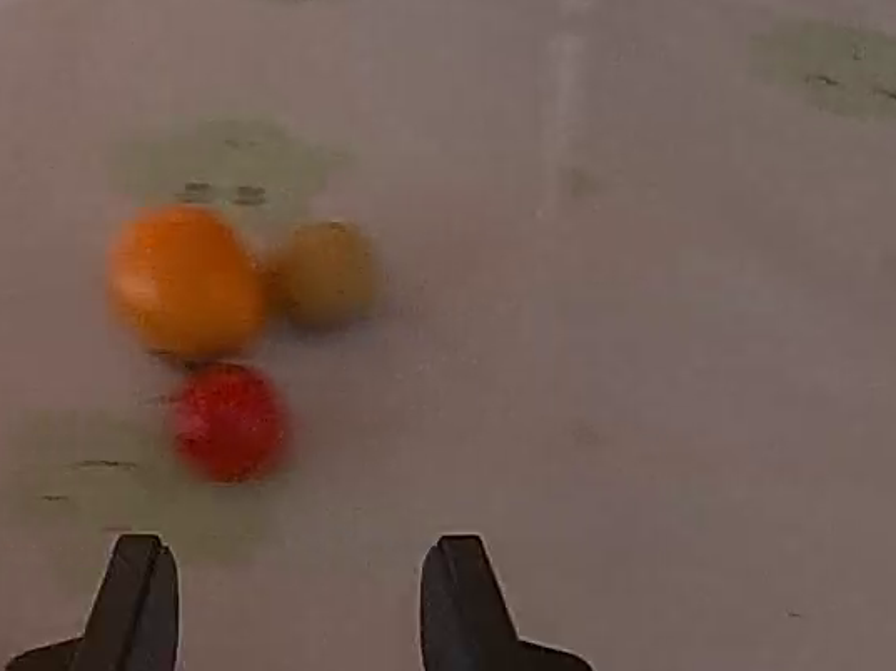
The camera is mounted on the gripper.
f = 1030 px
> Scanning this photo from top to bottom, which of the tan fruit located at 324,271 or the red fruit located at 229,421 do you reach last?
the red fruit
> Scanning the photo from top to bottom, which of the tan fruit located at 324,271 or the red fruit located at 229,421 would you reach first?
the tan fruit
